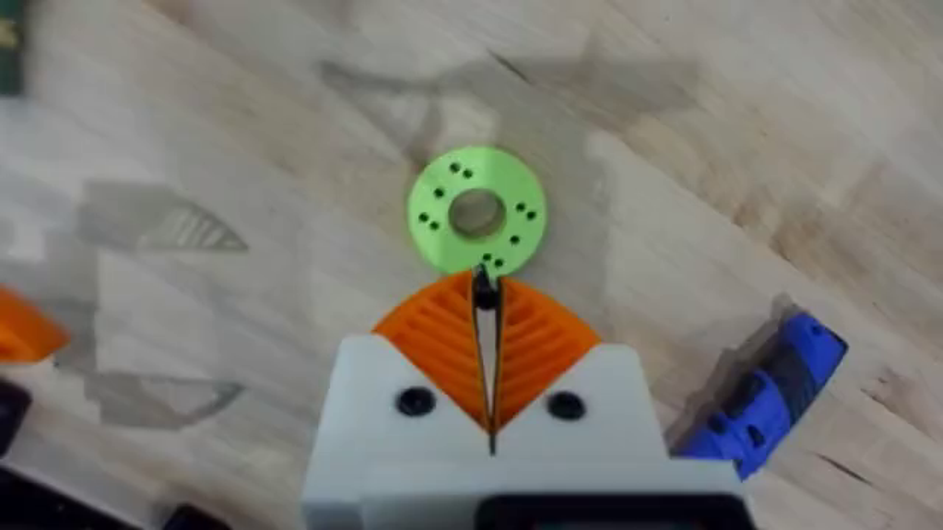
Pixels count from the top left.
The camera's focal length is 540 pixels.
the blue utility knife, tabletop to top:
4 centimeters
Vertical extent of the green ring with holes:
2 centimeters
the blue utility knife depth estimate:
37 centimeters
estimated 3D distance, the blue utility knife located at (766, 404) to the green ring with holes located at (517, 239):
21 centimeters
